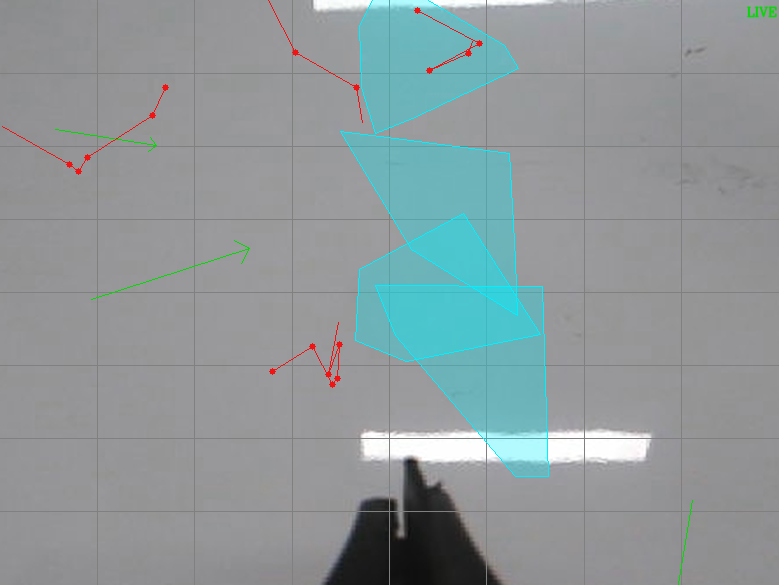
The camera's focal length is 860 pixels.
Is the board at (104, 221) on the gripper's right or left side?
left
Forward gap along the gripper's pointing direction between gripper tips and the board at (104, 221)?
25.9 centimetres
